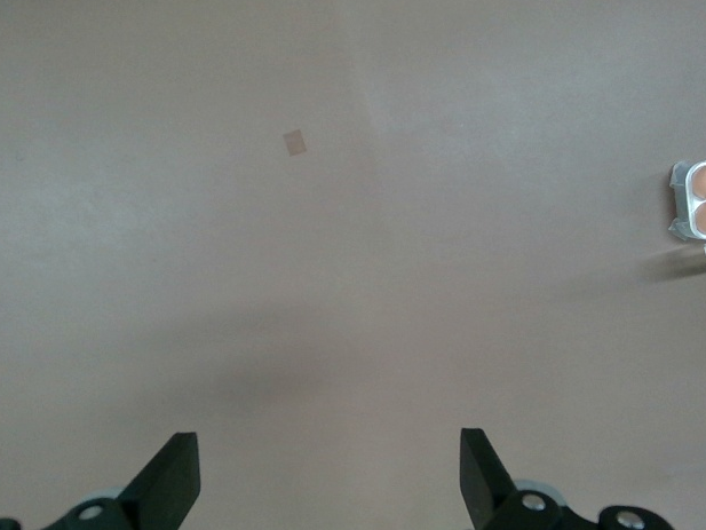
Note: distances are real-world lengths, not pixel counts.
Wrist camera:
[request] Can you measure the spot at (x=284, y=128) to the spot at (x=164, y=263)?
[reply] 24.7 centimeters
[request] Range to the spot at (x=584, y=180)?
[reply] 57.8 centimeters
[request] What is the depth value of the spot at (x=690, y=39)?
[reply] 55.2 centimeters
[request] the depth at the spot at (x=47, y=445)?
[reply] 65.5 centimeters
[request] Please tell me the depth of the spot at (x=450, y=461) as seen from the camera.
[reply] 63.6 centimeters
